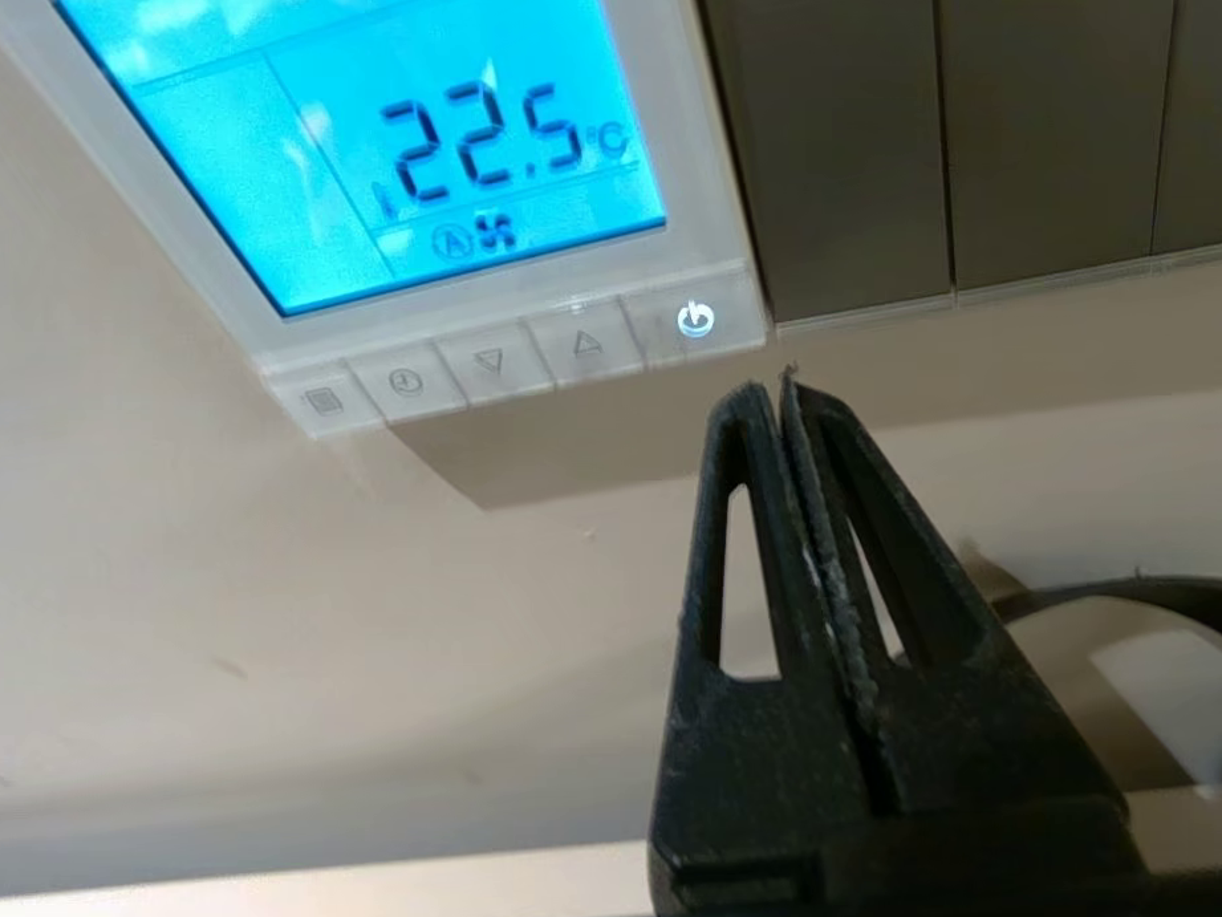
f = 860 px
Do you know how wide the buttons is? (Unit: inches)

0.6 inches.

